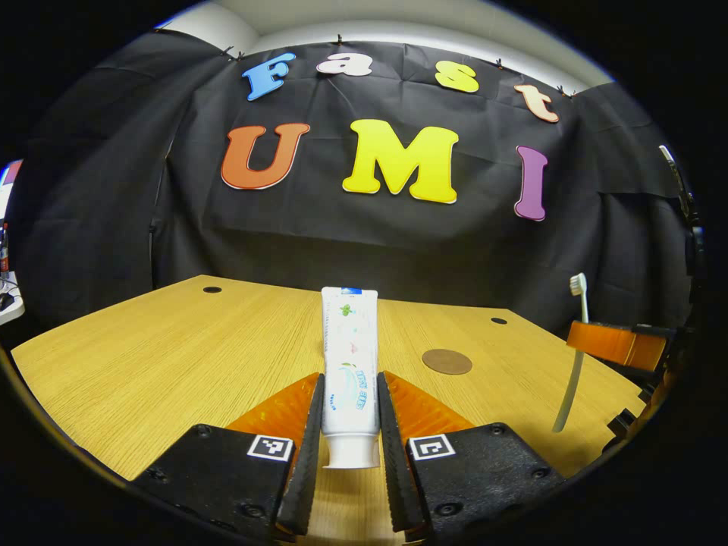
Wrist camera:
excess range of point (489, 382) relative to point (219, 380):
6.5 centimeters
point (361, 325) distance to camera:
14.4 centimeters
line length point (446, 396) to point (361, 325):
21.3 centimeters
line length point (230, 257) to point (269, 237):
15.1 centimeters
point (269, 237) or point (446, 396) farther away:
Point (269, 237)
